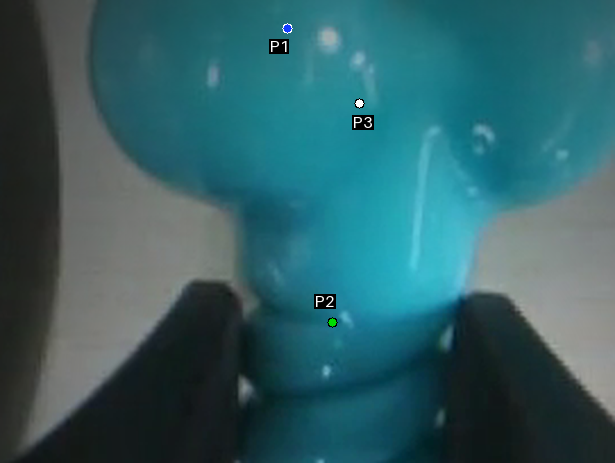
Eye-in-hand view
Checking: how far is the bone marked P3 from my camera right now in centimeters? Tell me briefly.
Maybe 10.6 cm.

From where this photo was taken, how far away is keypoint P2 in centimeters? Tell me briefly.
Around 11.4 cm.

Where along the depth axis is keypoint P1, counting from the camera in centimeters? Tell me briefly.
Looks like 10.2 cm.

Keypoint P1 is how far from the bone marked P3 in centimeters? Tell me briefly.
Just about 1.0 cm.

